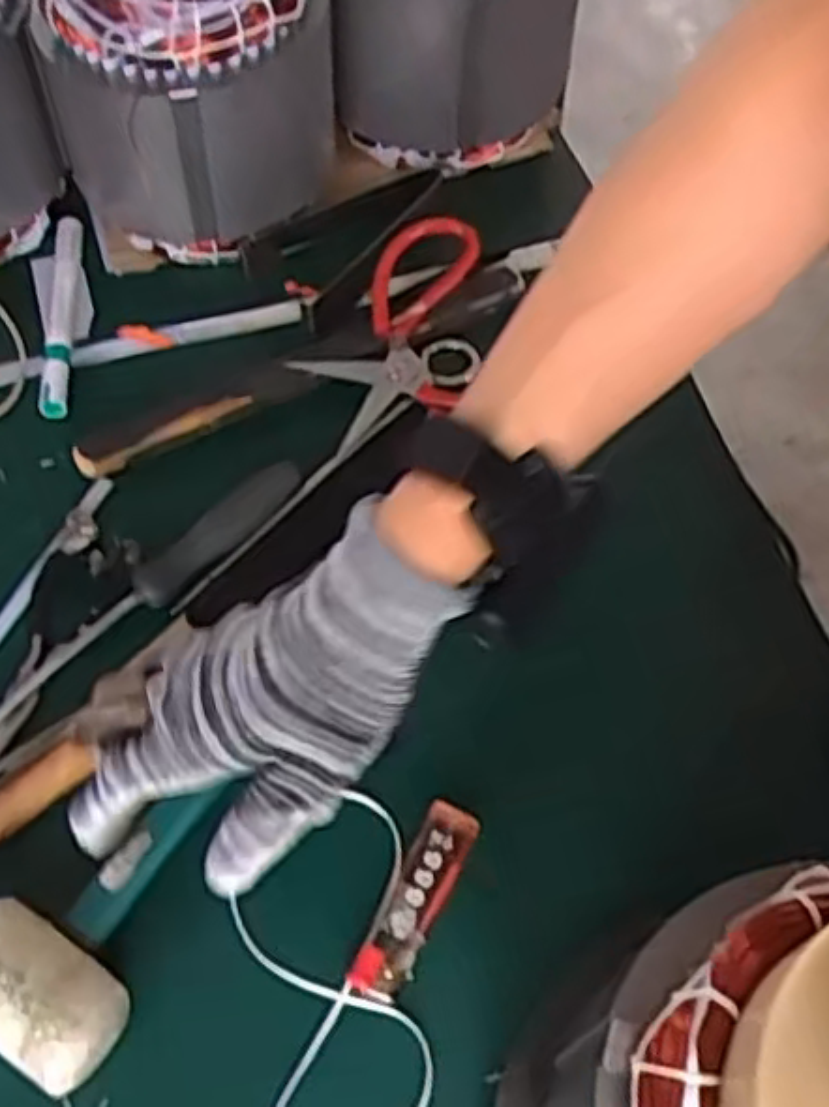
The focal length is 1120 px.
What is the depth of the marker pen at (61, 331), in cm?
63.1
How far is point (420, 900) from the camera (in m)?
0.472
